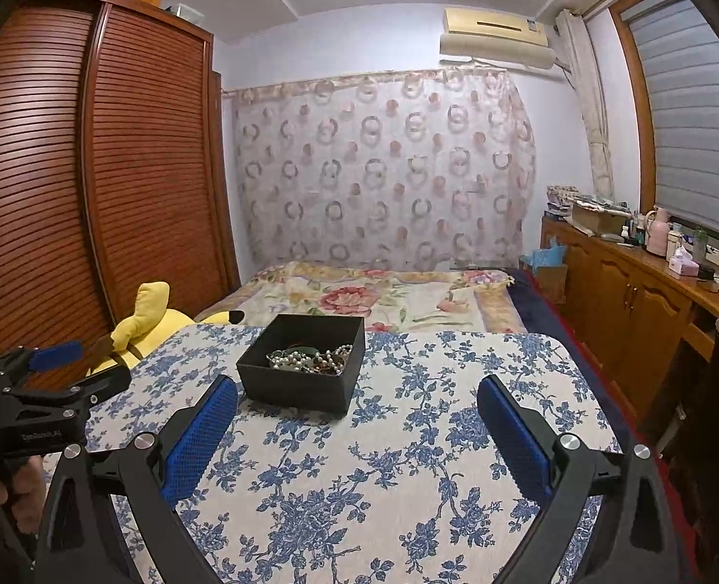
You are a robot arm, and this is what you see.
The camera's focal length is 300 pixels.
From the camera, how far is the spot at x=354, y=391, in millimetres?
Approx. 346mm.
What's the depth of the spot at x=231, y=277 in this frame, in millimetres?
Approx. 1554mm.
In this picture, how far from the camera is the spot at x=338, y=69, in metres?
Approx. 1.798m.
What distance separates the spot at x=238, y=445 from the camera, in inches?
Approx. 10.5in.
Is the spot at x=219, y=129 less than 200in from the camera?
Yep.
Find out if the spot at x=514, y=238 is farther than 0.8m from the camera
Yep.
